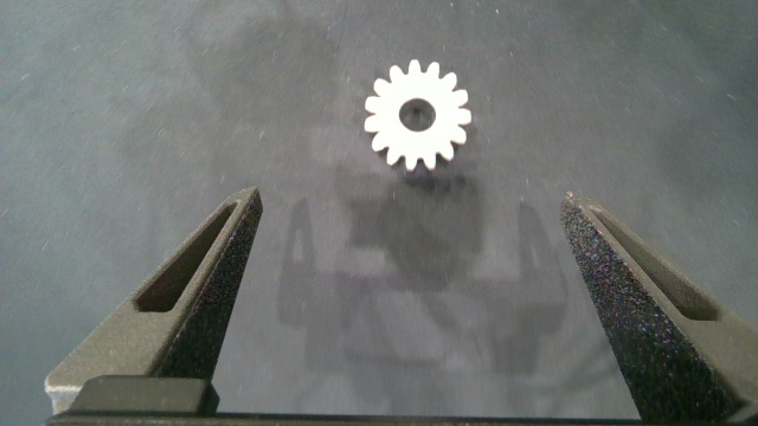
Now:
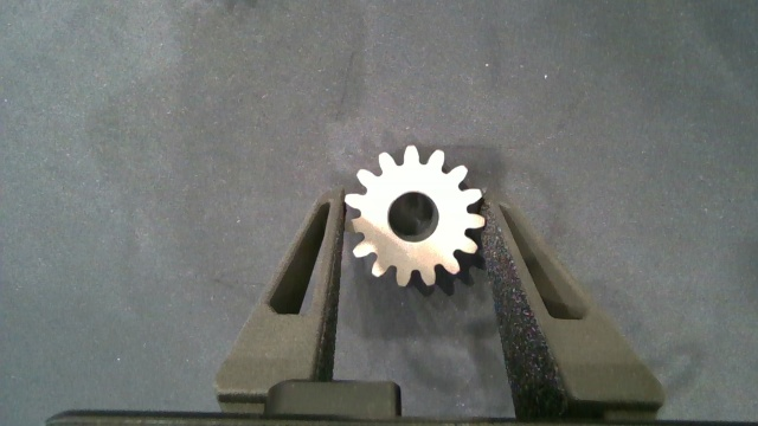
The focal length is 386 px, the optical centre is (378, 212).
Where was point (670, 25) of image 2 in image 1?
out of view
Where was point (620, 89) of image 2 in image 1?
[554, 18]
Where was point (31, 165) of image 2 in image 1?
[95, 99]
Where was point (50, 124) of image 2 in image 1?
[110, 66]
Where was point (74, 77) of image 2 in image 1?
[129, 28]
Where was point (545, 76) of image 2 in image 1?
[496, 10]
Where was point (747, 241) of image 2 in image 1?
[660, 132]
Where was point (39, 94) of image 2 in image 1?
[102, 42]
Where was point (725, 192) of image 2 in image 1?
[640, 94]
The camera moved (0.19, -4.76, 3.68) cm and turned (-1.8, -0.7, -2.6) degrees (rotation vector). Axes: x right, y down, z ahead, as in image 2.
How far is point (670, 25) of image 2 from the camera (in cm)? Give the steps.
Same point in image 1: out of view, so can't triangulate
Depth by eye ≈ 13.4 cm
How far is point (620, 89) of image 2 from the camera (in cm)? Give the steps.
Same point in image 1: (554, 18)
Lens distortion: small
With the camera's turn undone = (554, 18) rotated by (1.8, 0.7, 2.6) degrees = (572, 10)
Disparity in y = 10 - 89 = -79 px
Pixels from centre = 10 - 212 = -202 px
Depth = (focal length * move down - pixels from centre * move ahead) / disparity = (386 * (-4.76) - (-202) * 3.68) / (-79) = (-1837.36 - (-743.36)) / (-79) = -1094 / (-79) = 13.8 cm
